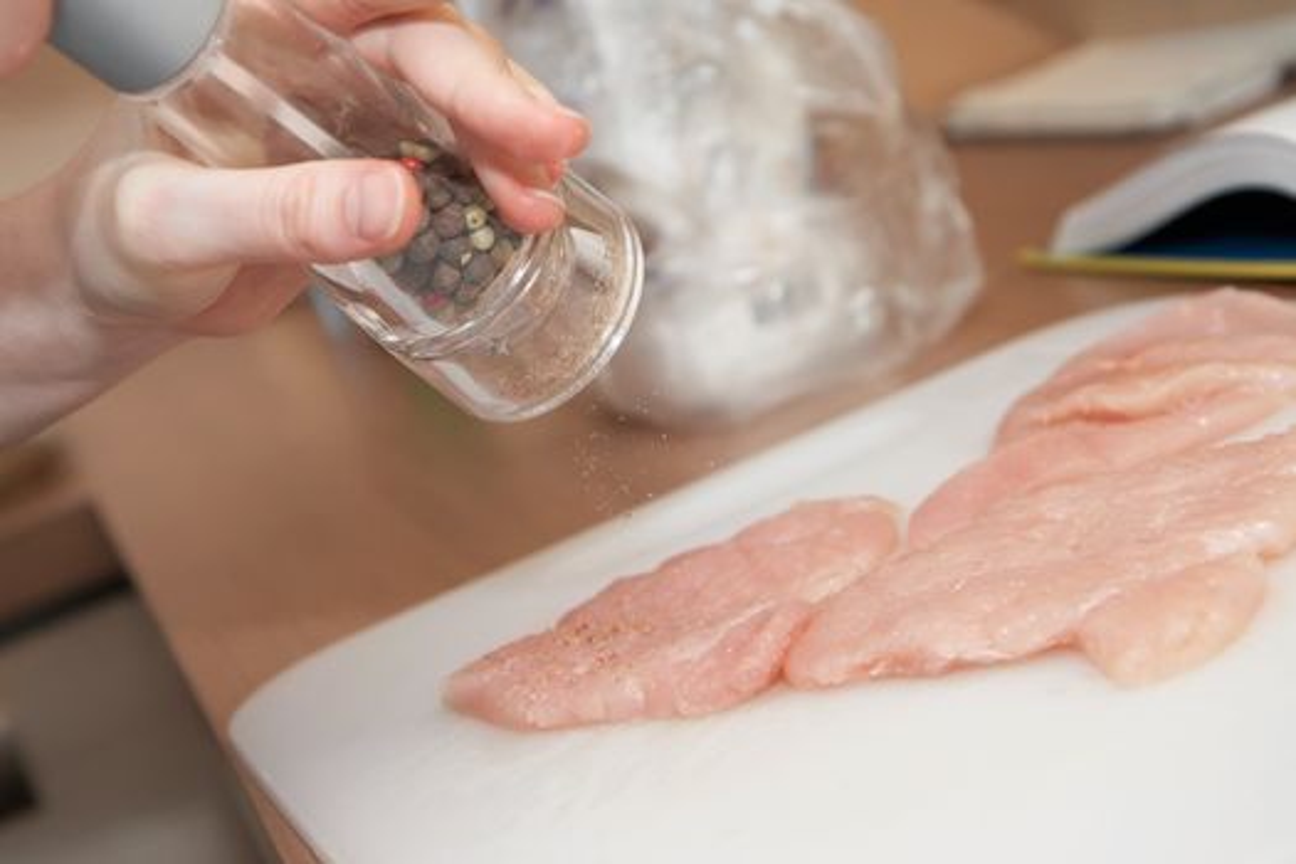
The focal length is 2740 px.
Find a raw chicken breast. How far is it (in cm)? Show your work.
Position in the image: (682, 628)
Edge pixels: (465, 712), (894, 529)
Span in the image = sqrt((894 - 465)^2 + (712 - 529)^2) = 466 px
Real span: about 12.0 cm
Depth = focal length * real span / span in the image = 2740 * 12.0 / 466 = 70.6 cm
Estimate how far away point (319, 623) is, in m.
0.830
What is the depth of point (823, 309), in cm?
89.6
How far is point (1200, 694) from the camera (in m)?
0.599
